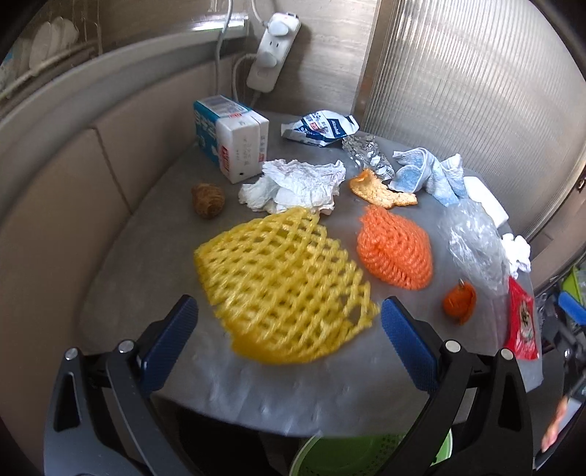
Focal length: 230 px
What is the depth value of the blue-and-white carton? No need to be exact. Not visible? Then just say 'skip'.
180 millimeters
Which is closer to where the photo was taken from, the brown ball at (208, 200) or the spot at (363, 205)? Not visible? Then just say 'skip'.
The brown ball at (208, 200)
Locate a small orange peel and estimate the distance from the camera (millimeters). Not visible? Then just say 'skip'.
(460, 302), 143 millimeters
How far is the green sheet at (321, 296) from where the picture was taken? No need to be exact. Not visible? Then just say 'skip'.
skip
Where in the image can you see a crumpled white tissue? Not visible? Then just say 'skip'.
(293, 185)
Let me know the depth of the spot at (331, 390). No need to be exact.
122 millimeters
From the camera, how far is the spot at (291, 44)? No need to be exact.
289 millimeters
